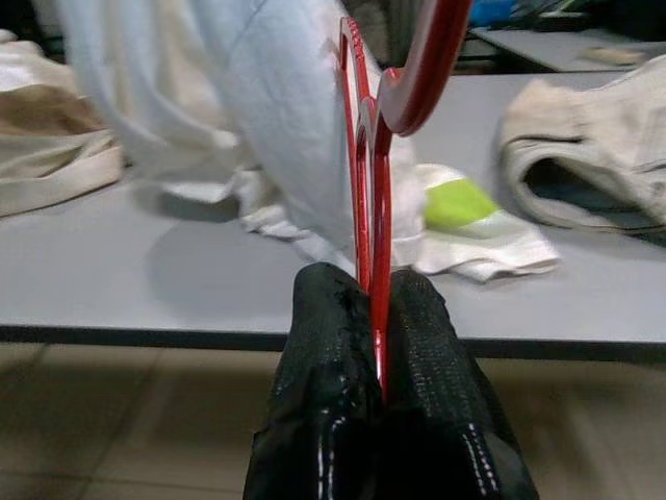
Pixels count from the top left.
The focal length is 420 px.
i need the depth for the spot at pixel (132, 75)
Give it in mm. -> ~265 mm
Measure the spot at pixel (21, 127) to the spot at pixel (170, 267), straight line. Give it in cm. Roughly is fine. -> ~27 cm
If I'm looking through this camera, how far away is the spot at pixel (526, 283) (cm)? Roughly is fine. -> ~27 cm
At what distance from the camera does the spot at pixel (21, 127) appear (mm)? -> ~415 mm
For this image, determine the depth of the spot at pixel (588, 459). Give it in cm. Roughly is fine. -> ~86 cm
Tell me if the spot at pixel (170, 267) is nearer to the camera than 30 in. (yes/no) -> yes
